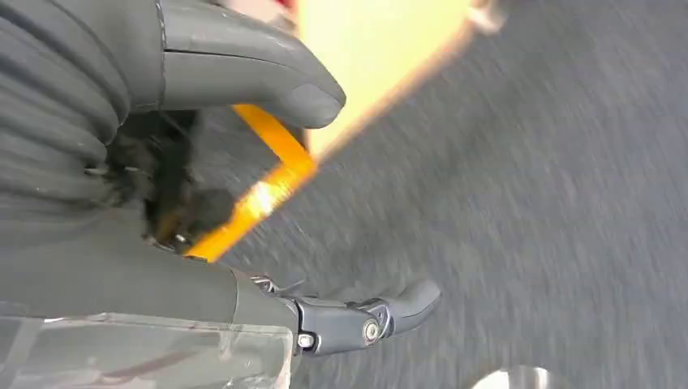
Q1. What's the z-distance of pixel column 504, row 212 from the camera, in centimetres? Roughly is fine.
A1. Its depth is about 80 centimetres.

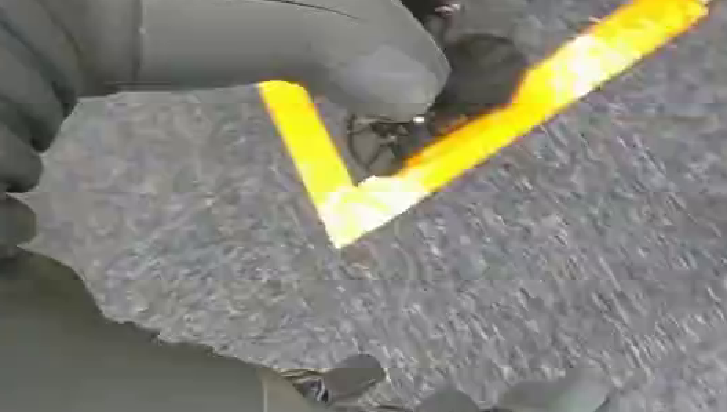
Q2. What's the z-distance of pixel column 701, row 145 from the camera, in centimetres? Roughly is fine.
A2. Its depth is about 54 centimetres.

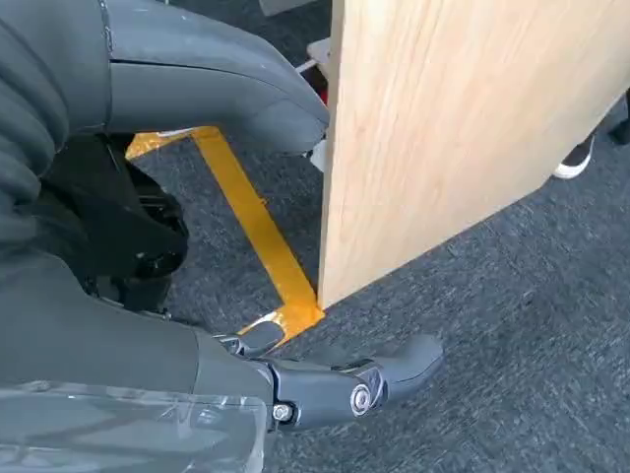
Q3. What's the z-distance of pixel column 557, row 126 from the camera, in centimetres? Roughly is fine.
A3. Its depth is about 64 centimetres.

